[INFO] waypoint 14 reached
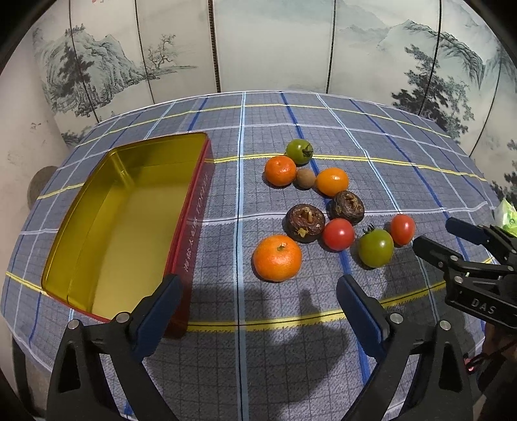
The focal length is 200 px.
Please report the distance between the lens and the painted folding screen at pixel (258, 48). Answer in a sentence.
The camera is 23.5 in from the painted folding screen at pixel (258, 48).
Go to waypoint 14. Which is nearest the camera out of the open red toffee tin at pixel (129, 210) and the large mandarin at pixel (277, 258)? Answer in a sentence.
Pretty sure it's the large mandarin.
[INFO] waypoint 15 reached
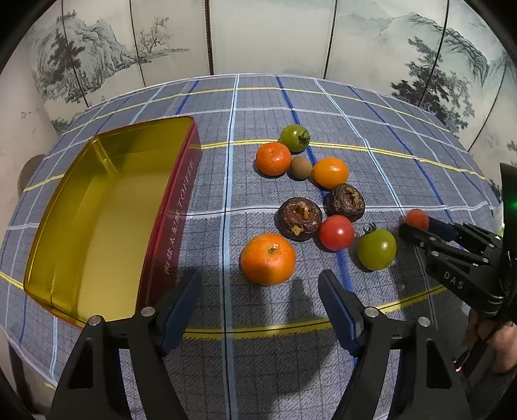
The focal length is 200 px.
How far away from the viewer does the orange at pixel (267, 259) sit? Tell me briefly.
Around 5.3 in.
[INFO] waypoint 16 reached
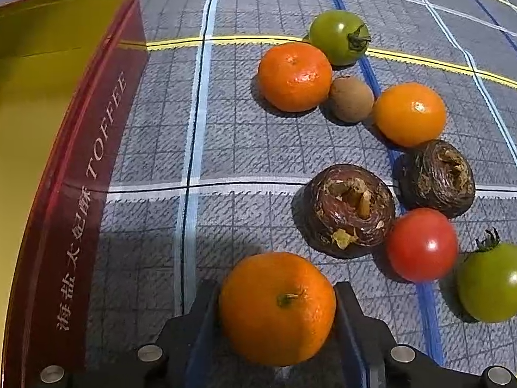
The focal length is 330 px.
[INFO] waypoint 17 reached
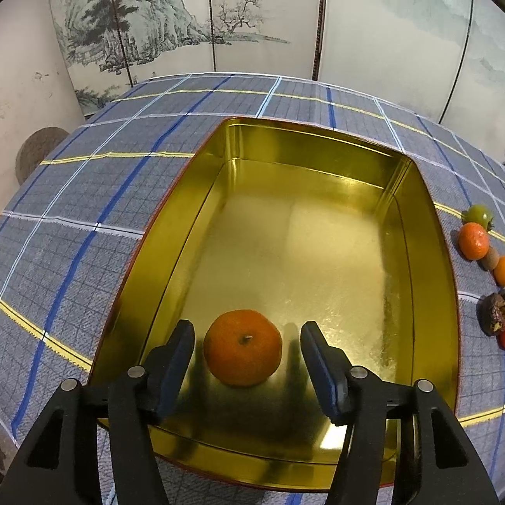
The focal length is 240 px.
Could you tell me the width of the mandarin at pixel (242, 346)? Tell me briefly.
Something like 1.5 in.
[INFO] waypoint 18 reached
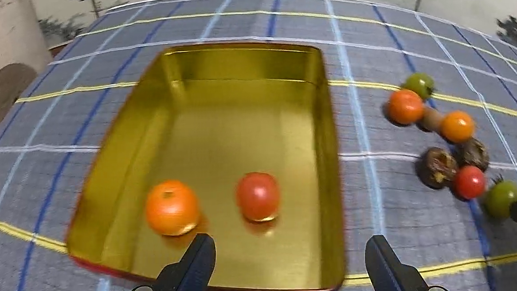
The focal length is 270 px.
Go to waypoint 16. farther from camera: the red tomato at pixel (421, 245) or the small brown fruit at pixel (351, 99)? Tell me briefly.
The small brown fruit, I'd say.
